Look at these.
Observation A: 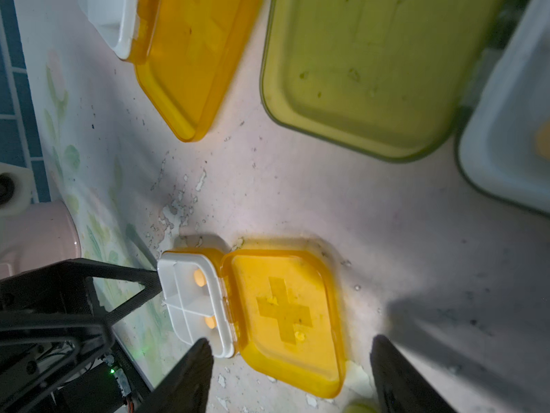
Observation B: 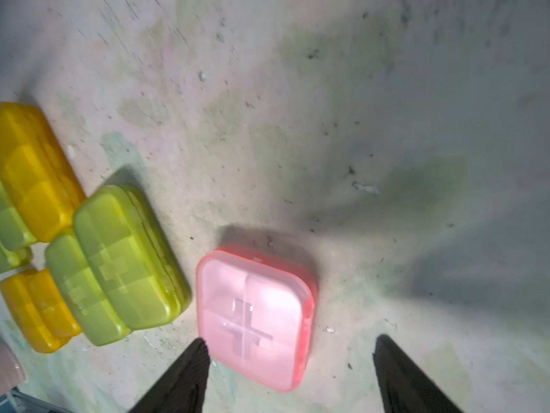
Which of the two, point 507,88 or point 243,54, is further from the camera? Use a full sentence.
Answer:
Between point 507,88 and point 243,54, the greater distance from the camera belongs to point 243,54.
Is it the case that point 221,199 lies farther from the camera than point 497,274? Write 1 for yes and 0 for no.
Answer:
1
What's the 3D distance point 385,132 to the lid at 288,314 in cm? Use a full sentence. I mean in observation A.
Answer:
The distance of point 385,132 from the lid at 288,314 is about 9.9 cm.
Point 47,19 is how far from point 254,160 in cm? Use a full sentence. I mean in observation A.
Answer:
The 3D distance between point 254,160 and point 47,19 comes to 28.6 cm.
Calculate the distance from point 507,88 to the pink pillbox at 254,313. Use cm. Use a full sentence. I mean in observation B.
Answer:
The vector from point 507,88 to the pink pillbox at 254,313 has a length of 13.8 cm.
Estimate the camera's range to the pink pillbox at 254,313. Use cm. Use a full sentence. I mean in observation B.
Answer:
The photo places the pink pillbox at 254,313 at a depth of 12.7 cm.
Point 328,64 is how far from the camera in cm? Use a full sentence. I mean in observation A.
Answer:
Seen from the camera, point 328,64 lies at a depth of 9.0 cm.
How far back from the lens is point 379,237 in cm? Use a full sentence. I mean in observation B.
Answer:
The z-distance from the camera to point 379,237 is 10.5 cm.
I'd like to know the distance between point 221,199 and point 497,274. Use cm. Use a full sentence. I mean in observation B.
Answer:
The vector from point 221,199 to point 497,274 has a length of 13.4 cm.
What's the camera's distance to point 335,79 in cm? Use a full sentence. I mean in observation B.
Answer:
From where the picture was taken, point 335,79 is about 9.9 cm away.
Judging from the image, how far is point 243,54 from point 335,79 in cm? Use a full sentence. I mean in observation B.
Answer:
The distance separating point 243,54 and point 335,79 is roughly 4.7 cm.
